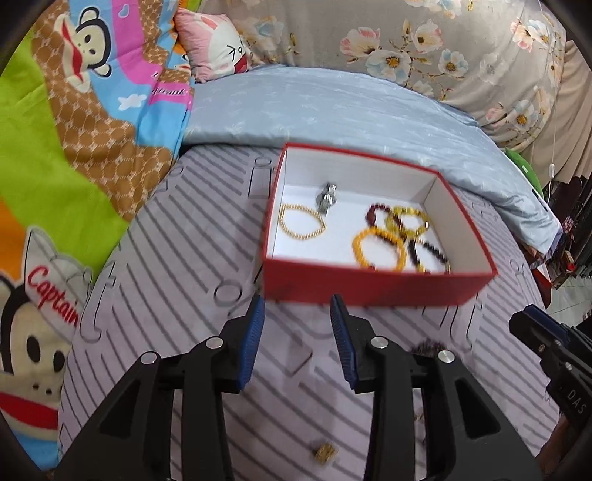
Looking through the camera, the spot at pixel (x=224, y=54) is about 61.0cm away.
The estimated depth of the spot at pixel (x=357, y=103) from the camera is 55.5cm.
The depth of the spot at pixel (x=125, y=236) is 22.0cm.
The scene depth at the spot at pixel (x=235, y=109) is 41.2cm.
The actual distance between the spot at pixel (x=224, y=54) and the spot at pixel (x=357, y=103) is close to 54.6cm.
